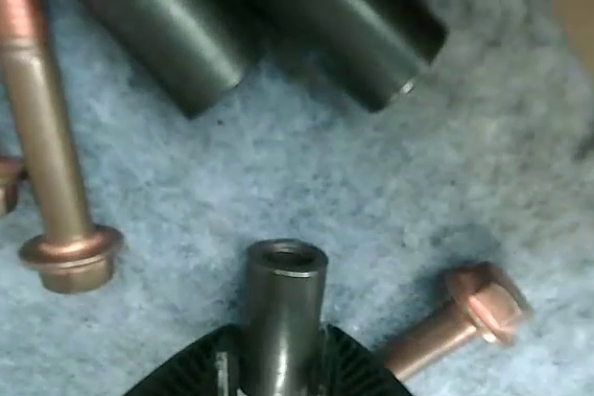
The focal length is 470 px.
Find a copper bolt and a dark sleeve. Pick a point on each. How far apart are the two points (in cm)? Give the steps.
Copper bolt: at (445, 326), depth ≈ 10.3 cm
Dark sleeve: at (284, 288), depth ≈ 9.7 cm
Gap in the image plane ≈ 3.6 cm
Depth gap = 10.3 − 9.7 = 0.6 cm
Straight-line distance = √(gap in the image plane² + depth gap²) = √(3.6² + 0.6²) = 3.6 cm
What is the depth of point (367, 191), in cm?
10.0
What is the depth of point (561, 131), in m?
0.092
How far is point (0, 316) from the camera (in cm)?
12.1
